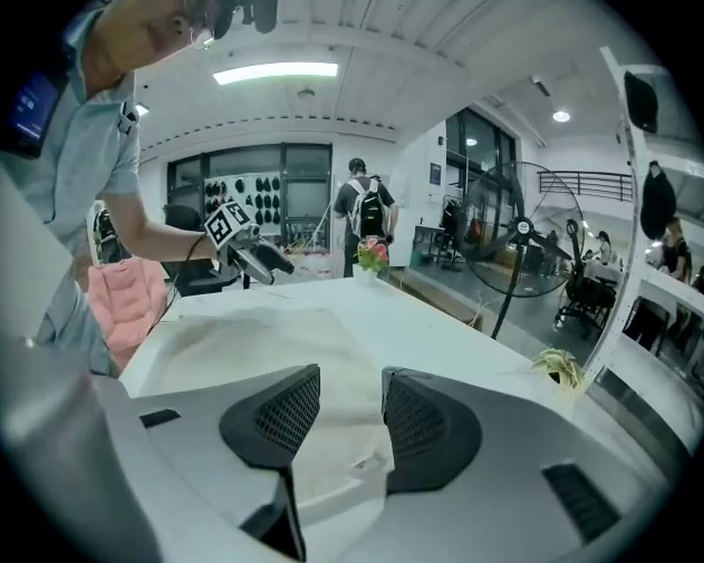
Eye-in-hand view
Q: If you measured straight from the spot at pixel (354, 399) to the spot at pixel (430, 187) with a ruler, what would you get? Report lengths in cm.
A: The 3D distance between the spot at pixel (354, 399) and the spot at pixel (430, 187) comes to 390 cm.
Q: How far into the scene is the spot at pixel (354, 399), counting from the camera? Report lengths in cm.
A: The spot at pixel (354, 399) lies at roughly 19 cm from the camera.
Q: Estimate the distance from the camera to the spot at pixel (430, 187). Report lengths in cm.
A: Relative to the camera, the spot at pixel (430, 187) sits at a depth of 306 cm.
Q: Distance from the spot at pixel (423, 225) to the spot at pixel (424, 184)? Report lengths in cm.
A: The spot at pixel (423, 225) lies at a distance from the spot at pixel (424, 184) of about 88 cm.
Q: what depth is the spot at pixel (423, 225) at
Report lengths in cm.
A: The distance between the lens and the spot at pixel (423, 225) is 310 cm.
